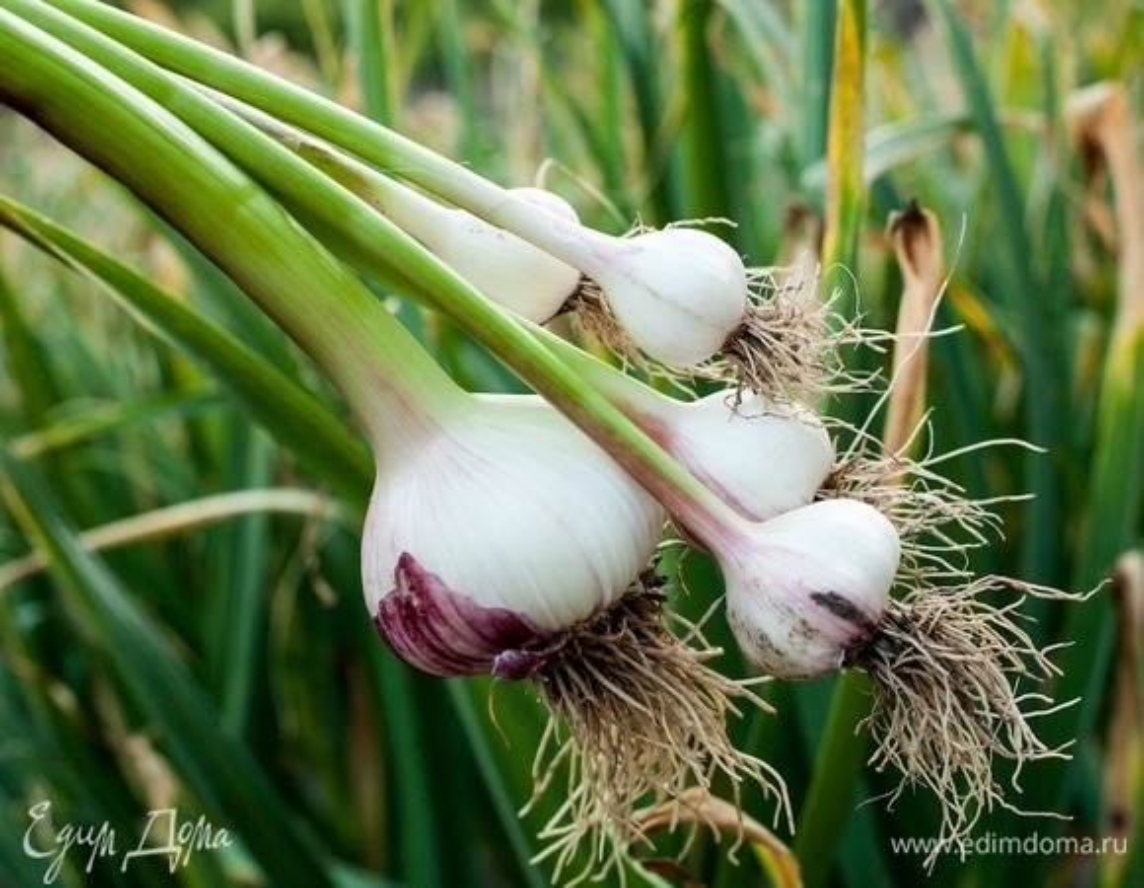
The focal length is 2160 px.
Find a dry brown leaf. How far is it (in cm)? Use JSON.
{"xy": [912, 318], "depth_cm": 58.4}
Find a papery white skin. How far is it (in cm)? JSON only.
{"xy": [513, 514], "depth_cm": 43.2}
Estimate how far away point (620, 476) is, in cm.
43.8
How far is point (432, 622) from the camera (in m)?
0.437
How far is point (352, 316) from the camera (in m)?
0.445
